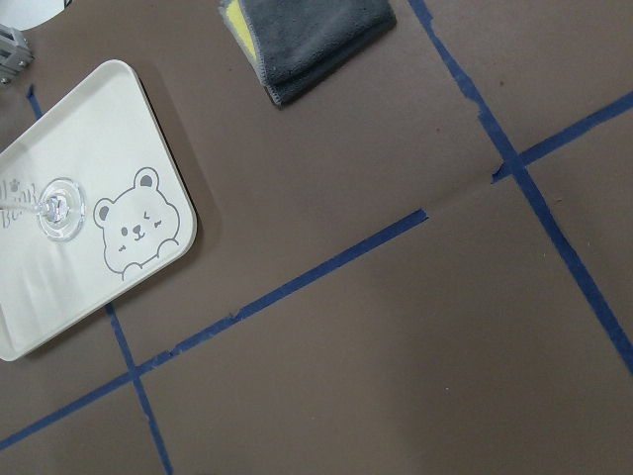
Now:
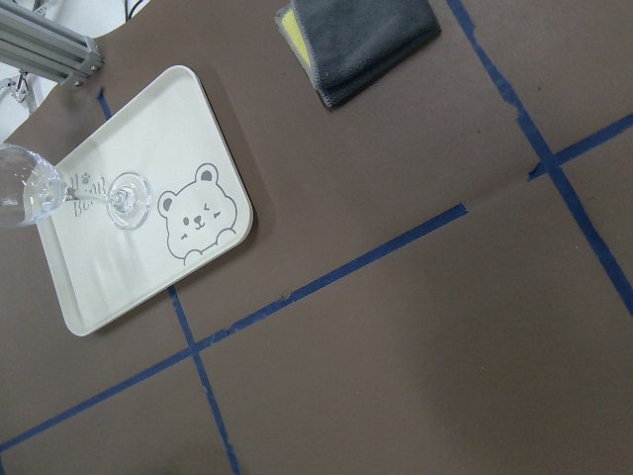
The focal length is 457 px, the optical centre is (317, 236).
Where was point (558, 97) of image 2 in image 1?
[521, 93]
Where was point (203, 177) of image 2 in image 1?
[142, 183]
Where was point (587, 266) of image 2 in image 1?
[555, 275]
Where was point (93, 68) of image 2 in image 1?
[21, 64]
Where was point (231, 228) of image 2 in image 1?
[174, 238]
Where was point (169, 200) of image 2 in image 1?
[106, 208]
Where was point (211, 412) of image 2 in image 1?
[154, 443]
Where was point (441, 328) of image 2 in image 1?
[402, 345]
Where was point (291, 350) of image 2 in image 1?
[240, 373]
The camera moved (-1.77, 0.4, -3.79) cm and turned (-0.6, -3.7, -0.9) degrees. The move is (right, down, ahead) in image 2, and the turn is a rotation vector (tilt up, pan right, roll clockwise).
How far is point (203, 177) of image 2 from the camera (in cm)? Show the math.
Match in image 1: (142, 183)
Lens distortion: small
With the camera's turn undone = (142, 183) rotated by (0.6, 3.7, 0.9) degrees = (176, 177)
Shift in x = 176 - 203 = -27 px
Pixels from centre = 176 - 317 = -141 px
Depth = (focal length * move right - pixels from centre * move ahead) / shift = (457 * (-1.77) - (-141) * (-3.79)) / (-27) = (-808.89 - 534.39) / (-27) = -1343.28 / (-27) = 49.8 cm
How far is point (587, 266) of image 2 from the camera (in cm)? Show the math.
Match in image 1: (555, 275)
Lens distortion: small
With the camera's turn undone = (555, 275) rotated by (0.6, 3.7, 0.9) degrees = (593, 276)
Shift in y = 276 - 266 = 10 px
Pixels from centre = 276 - 236 = 40 px
Depth = (focal length * move down - pixels from centre * move ahead) / shift = (457 * 0.4 - 40 * (-3.79)) / 10 = (182.8 - (-151.6)) / 10 = 334.4 / 10 = 33.4 cm
